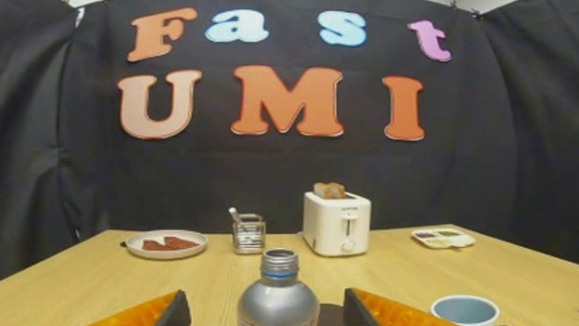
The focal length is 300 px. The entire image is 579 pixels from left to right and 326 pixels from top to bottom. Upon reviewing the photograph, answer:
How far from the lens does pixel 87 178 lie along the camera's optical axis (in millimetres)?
787

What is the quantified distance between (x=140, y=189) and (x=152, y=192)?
0.040m

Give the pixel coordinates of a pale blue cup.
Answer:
[466,310]

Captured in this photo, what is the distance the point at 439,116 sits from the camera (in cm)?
87.6

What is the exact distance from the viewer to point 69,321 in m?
0.267

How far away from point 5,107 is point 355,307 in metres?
0.978

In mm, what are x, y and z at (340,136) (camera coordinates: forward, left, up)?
(848, -146, 85)

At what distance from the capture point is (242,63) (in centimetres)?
82.9

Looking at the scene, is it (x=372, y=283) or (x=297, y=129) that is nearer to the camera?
(x=372, y=283)

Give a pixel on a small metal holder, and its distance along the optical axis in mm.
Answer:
[248,234], 625 mm

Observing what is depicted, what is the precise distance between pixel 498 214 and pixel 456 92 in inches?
19.87

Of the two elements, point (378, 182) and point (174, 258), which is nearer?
point (174, 258)

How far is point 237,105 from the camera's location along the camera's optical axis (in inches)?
32.59

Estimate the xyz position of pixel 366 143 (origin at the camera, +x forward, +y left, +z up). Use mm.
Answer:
(853, -220, 66)

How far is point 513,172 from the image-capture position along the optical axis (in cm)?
90.7

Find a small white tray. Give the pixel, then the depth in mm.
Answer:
(443, 238), 680 mm

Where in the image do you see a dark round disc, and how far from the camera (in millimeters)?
(334, 319), 333 millimeters

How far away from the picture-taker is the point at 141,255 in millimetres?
552

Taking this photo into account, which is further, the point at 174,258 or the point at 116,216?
the point at 116,216

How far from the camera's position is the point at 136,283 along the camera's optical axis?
0.428m

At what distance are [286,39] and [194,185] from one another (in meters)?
0.560

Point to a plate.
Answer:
(167, 243)

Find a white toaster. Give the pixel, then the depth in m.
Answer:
(336, 224), 0.590 m
